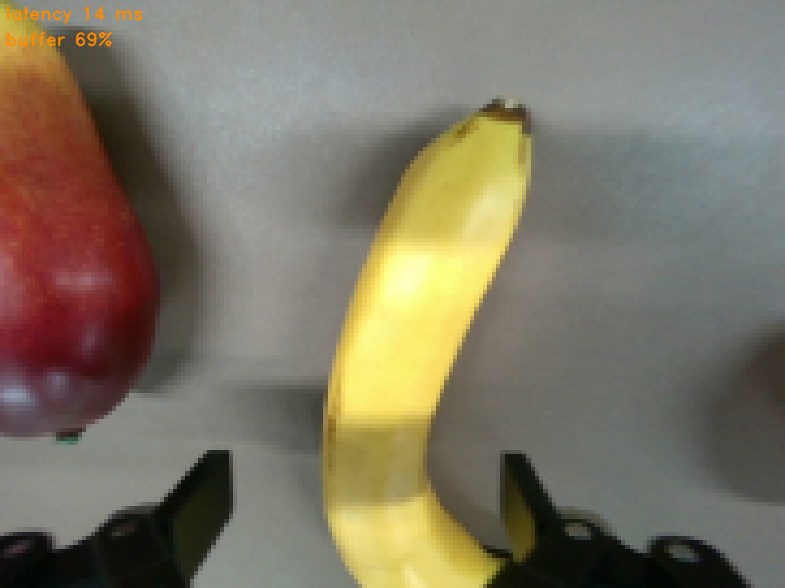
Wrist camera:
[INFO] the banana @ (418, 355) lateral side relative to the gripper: right
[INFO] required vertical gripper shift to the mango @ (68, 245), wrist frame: up: 80 mm
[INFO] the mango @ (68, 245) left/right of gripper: left
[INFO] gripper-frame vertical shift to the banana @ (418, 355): up: 48 mm
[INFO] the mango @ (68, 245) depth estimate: 120 mm
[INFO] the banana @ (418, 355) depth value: 137 mm
